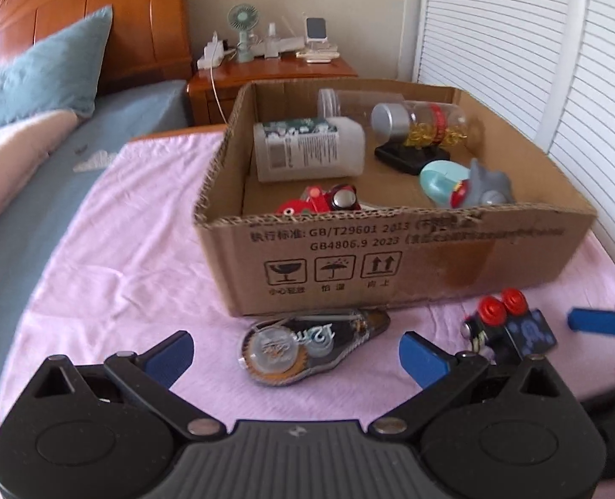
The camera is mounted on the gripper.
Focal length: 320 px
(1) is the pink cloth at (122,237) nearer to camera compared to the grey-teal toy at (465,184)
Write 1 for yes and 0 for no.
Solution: 0
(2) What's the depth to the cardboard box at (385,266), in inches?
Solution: about 6.3 inches
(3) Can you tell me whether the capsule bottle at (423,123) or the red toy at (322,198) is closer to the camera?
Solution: the red toy
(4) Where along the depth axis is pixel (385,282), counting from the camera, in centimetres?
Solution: about 16.9 centimetres
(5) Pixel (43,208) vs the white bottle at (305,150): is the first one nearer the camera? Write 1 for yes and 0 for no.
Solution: 0
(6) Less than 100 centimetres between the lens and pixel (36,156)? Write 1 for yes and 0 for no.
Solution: 1
